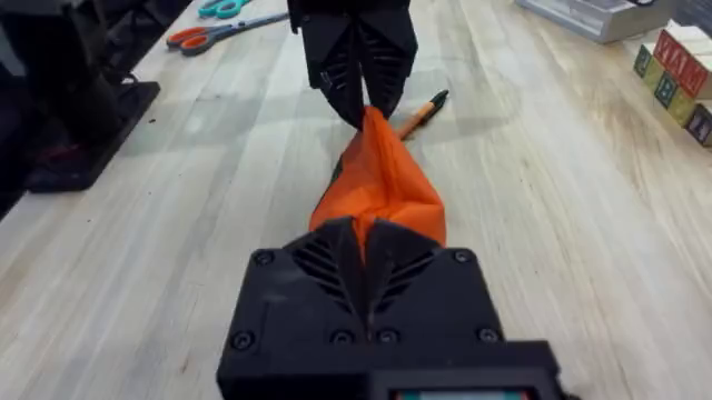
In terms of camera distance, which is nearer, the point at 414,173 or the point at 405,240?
the point at 405,240

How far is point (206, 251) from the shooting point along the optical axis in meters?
0.342

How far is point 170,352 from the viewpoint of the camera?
0.280 metres

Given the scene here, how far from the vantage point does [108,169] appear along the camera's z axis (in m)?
0.436

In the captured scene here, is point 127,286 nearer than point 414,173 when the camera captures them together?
No

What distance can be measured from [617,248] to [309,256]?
0.860 ft

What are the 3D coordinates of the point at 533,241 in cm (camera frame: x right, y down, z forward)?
(13.3, 3.7, 31.5)

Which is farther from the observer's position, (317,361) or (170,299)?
(170,299)

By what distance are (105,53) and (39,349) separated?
30.8 centimetres

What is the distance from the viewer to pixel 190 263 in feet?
1.095

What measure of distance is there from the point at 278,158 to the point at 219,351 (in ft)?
0.668

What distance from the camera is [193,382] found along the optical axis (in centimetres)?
26.4

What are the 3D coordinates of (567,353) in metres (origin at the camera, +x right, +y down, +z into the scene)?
(0.129, 0.100, 0.253)

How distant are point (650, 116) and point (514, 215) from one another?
0.205m

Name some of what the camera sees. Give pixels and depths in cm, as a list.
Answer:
- orange pen (421, 113): 43.6 cm

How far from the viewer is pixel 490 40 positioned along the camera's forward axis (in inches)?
22.09

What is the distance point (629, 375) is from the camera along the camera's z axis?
24.1cm

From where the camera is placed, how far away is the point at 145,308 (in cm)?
30.7
